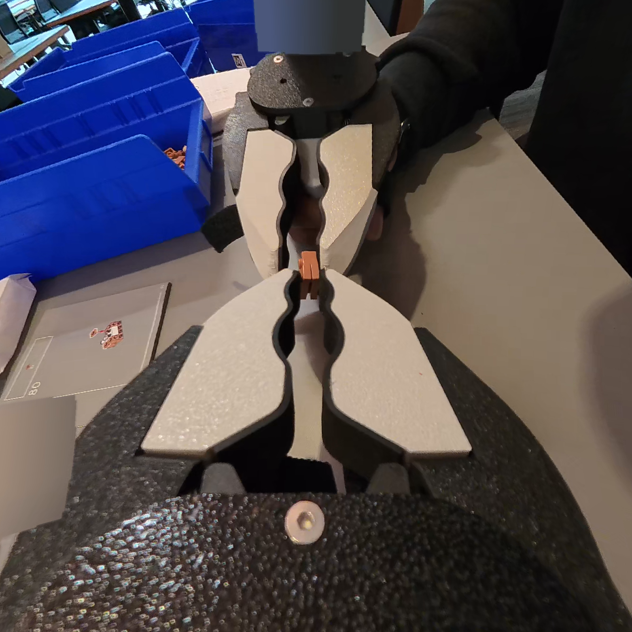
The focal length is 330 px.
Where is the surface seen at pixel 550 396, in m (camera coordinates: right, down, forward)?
(0.121, 0.041, 0.174)

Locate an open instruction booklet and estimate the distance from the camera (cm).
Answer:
(98, 336), 26.6 cm

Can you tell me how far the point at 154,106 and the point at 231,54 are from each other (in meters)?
0.477

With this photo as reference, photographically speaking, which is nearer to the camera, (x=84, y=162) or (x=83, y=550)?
(x=83, y=550)

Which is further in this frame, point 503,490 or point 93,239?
point 93,239

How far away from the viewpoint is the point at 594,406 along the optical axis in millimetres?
167

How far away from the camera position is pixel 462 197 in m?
0.268

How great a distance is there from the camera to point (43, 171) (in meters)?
0.235

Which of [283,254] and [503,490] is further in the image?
[283,254]

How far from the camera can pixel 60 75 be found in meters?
0.502

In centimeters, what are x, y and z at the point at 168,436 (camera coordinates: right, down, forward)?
(-3.0, 2.4, 6.6)

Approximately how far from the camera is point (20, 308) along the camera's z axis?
0.965ft

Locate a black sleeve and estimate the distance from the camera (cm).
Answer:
[468, 38], 27.4 cm

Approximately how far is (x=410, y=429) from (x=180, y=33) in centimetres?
86.2

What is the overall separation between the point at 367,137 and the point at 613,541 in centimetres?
20.7

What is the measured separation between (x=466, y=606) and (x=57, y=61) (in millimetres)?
962

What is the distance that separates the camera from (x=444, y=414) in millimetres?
71

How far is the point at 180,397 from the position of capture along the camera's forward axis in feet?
0.241

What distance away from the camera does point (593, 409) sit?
16.7 cm
